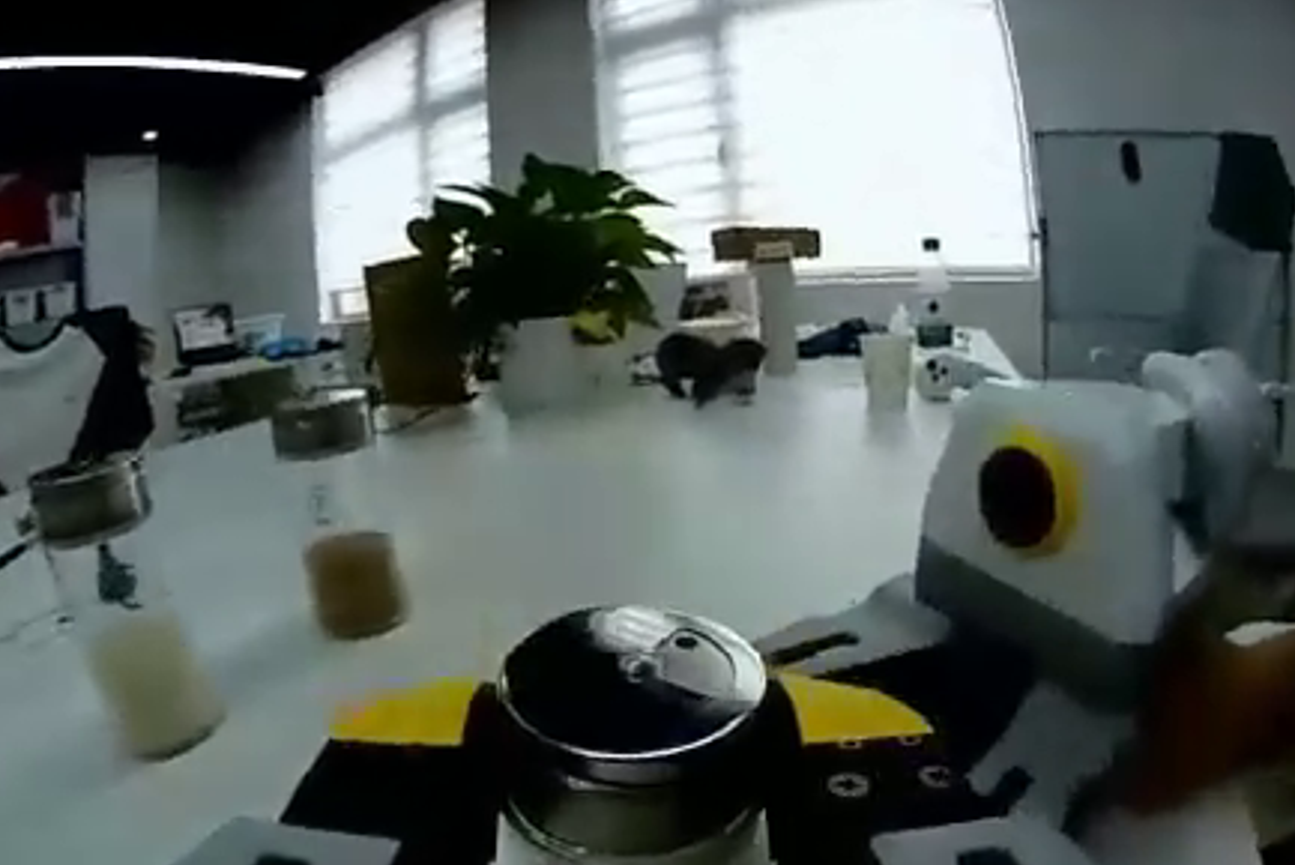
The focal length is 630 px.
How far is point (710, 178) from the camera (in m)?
2.38
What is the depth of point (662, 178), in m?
2.48
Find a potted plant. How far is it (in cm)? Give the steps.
Position in the image: (539, 261)
Endpoints: (459, 322), (645, 226)
Size in the image = √((645 - 459)² + (322 - 226)²) = 209 px
Real size ≈ 29.5 cm
Distance from the camera = focal length · real size / size in the image = 630 · 29.5 / 209 = 88.9 cm
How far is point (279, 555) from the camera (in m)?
0.40
